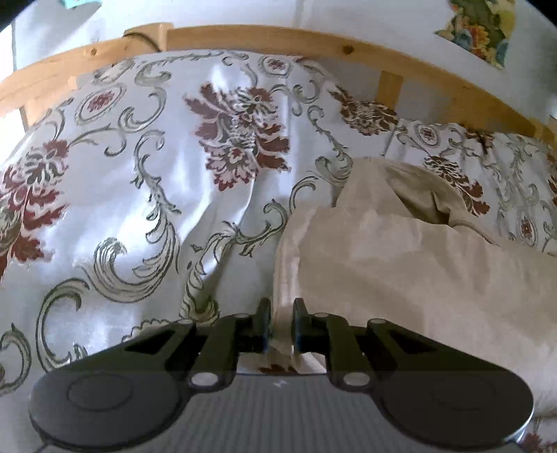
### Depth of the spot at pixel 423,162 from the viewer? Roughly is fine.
I'd say 38 centimeters.

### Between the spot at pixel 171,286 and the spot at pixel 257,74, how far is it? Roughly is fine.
Somewhere around 35 centimeters.

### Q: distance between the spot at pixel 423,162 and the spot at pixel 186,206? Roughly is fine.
approx 38 centimeters

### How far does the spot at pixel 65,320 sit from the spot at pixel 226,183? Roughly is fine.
Approximately 21 centimeters.

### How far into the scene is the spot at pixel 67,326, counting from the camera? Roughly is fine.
I'd say 12 centimeters.

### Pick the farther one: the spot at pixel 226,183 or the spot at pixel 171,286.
The spot at pixel 226,183 is further away.

